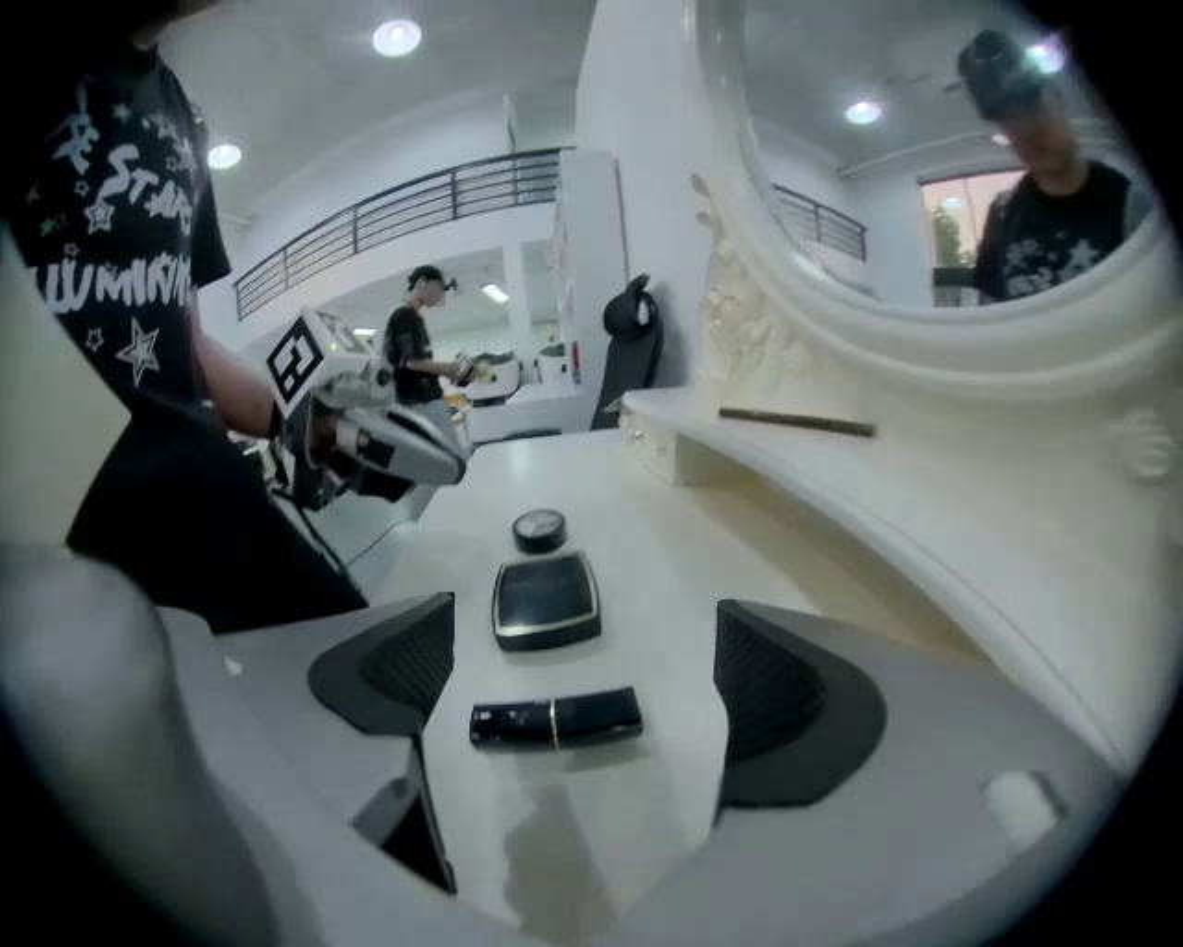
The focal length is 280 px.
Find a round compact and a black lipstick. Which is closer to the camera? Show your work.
Round compact: at (538, 529), depth ≈ 23.5 cm
Black lipstick: at (553, 720), depth ≈ 9.2 cm
Comparison: 9.2 < 23.5
Answer: black lipstick
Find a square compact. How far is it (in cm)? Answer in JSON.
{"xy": [546, 602], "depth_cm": 15.8}
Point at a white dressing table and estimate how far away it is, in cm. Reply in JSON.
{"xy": [779, 526], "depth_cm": 22.5}
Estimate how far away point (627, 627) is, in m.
0.156
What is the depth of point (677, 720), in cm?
10.1
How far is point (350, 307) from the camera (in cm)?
257.1
